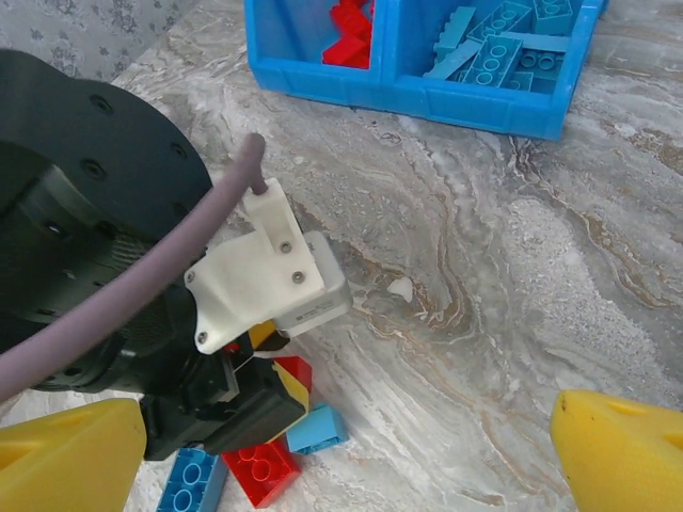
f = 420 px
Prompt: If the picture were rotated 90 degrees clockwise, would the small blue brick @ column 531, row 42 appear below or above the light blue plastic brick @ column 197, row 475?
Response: Below.

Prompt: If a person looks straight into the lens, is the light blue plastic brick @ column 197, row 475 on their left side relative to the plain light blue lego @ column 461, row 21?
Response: No.

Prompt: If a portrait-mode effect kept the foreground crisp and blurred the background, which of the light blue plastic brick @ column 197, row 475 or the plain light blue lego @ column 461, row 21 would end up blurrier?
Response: The plain light blue lego.

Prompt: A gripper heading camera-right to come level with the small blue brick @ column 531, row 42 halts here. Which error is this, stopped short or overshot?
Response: Stopped short.

